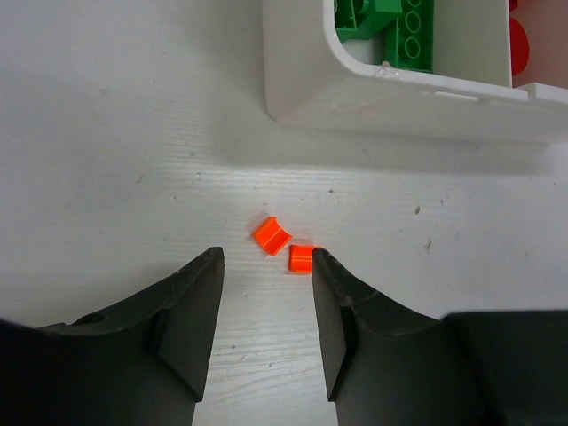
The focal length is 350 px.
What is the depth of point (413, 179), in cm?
24.1
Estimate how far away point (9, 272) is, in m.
0.151
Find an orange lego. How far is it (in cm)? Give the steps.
Position in the image: (271, 237)
Edge pixels: (261, 224), (283, 247)
Apparent size = sqrt((283 - 261)^2 + (247 - 224)^2) = 32 px
Real size: about 1.8 cm
Depth = focal length * real size / apparent size = 350 * 1.8 / 32 = 19.7 cm
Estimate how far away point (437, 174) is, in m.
0.250
